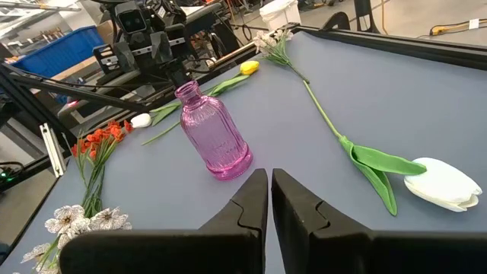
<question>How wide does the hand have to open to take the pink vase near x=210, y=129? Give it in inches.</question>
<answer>Around 2 in</answer>
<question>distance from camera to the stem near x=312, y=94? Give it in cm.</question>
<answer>Around 41 cm</answer>
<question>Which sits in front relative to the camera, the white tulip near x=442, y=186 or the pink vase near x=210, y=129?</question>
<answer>The white tulip</answer>
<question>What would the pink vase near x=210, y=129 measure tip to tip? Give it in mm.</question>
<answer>Around 131 mm</answer>
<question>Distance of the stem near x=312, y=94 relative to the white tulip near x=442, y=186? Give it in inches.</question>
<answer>Around 10 in</answer>
